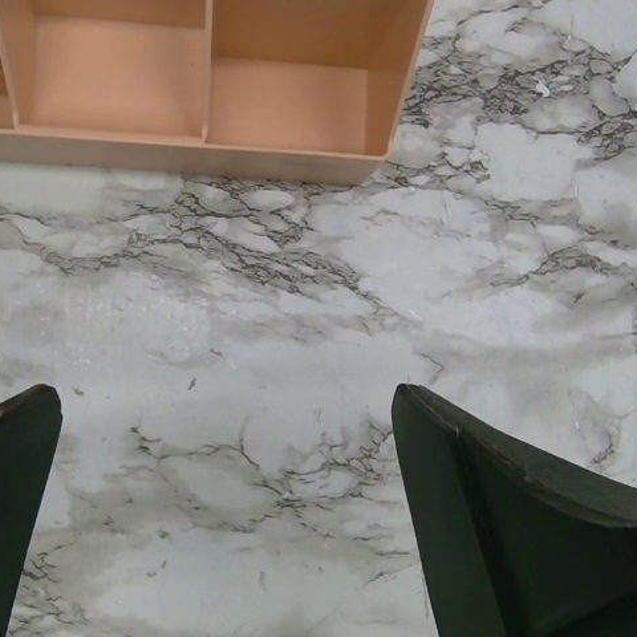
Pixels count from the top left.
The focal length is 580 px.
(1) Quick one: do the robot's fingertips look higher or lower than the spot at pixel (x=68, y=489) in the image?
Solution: Higher.
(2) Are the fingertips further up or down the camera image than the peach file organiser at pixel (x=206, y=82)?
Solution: Down.
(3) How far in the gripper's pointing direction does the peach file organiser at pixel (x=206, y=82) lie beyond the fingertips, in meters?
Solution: 0.144 meters.
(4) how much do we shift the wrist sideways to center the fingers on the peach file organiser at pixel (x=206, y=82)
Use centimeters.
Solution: Left by 1.2 centimeters.
